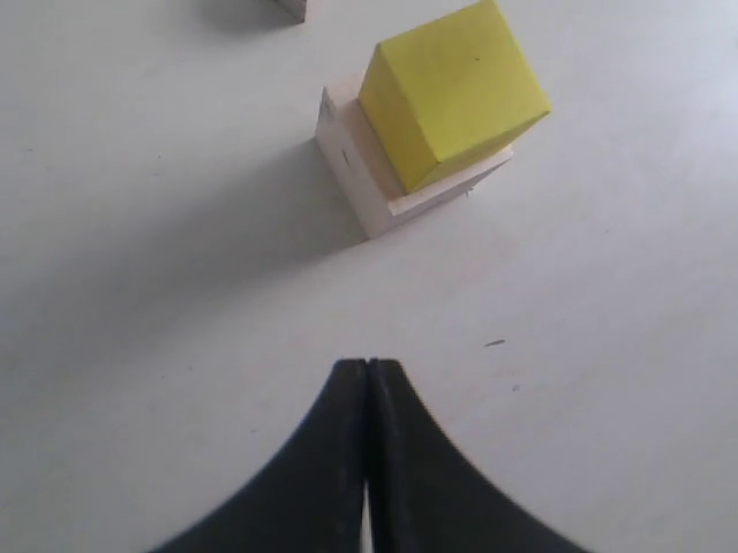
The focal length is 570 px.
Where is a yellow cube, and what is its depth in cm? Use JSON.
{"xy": [450, 92], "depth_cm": 24.9}
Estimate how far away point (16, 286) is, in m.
0.34
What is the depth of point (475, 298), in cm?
38.1
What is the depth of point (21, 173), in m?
0.35
